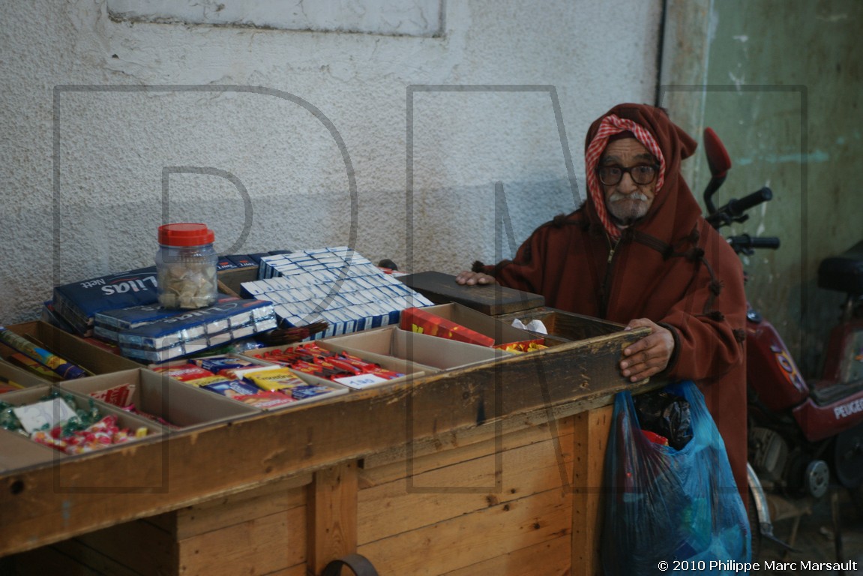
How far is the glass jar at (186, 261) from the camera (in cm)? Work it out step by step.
Endpoints: (186, 223), (186, 309)
Real size: about 17.3 cm
Size in the image = 309 - 223 = 86 px
Focal length: about 1680 px
Distance from the camera = focal length * real size / size in the image = 1680 * 17.3 / 86 = 338.0 cm
